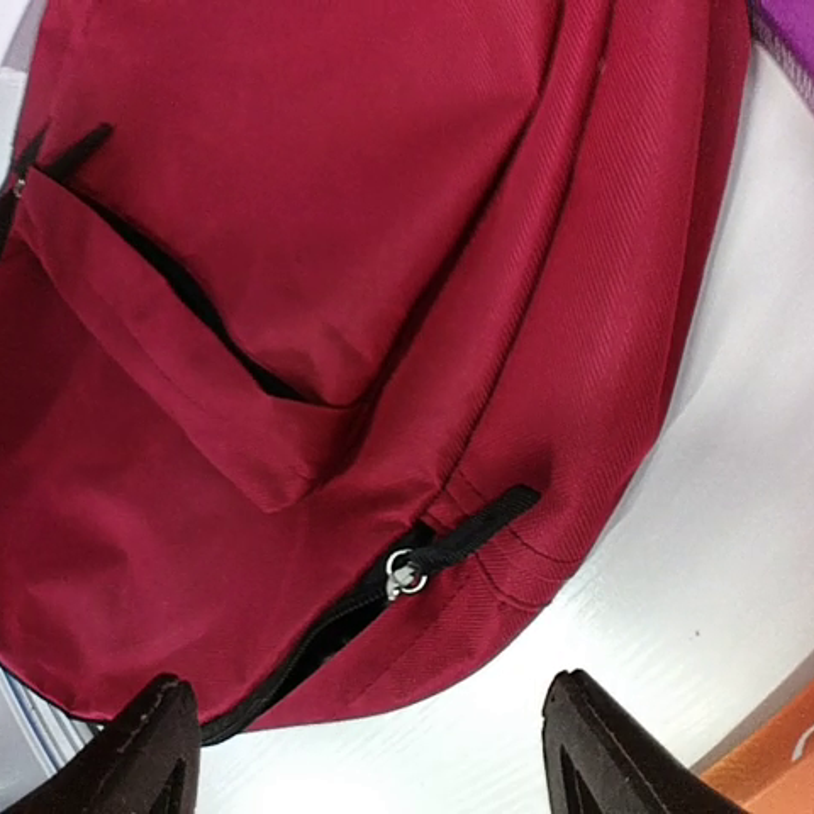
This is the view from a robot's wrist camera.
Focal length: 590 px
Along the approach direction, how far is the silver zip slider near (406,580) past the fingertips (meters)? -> Roughly 0.060 meters
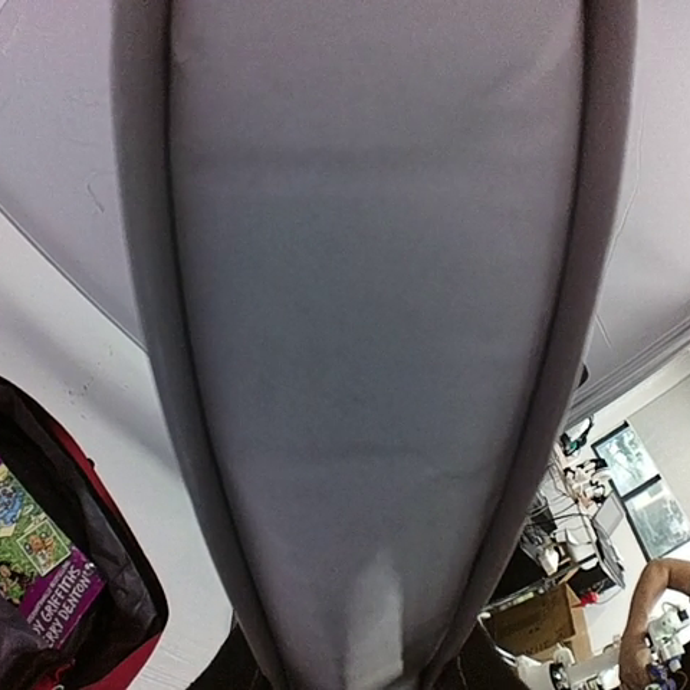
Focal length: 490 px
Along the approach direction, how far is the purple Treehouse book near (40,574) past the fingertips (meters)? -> Roughly 0.140 meters
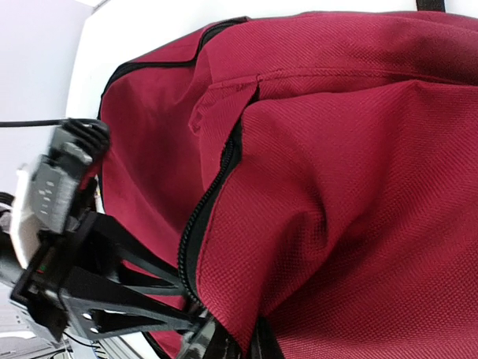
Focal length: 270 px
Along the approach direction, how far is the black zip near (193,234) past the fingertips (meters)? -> Roughly 0.015 meters
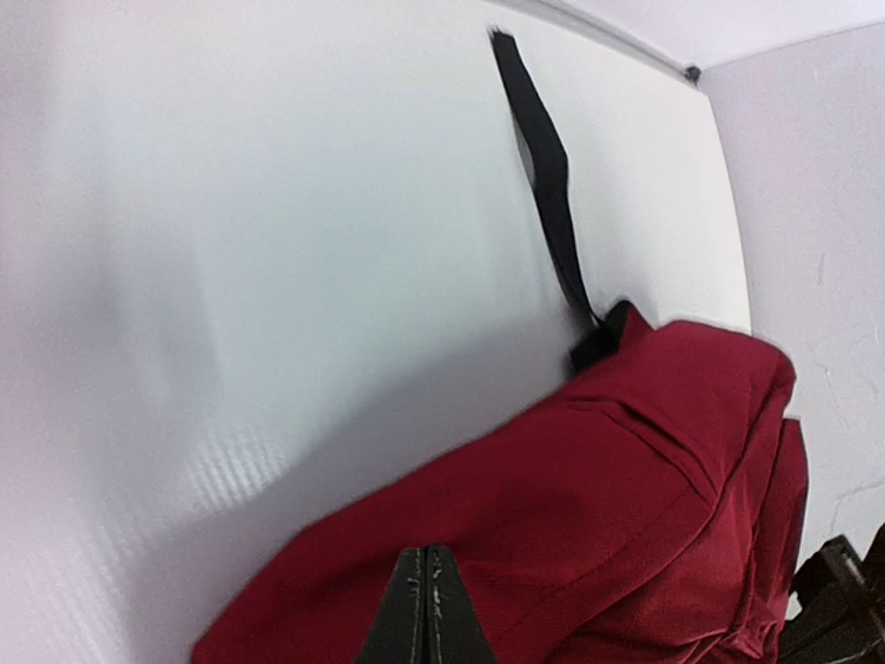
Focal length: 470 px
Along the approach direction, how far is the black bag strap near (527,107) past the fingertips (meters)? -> Roughly 0.244 meters
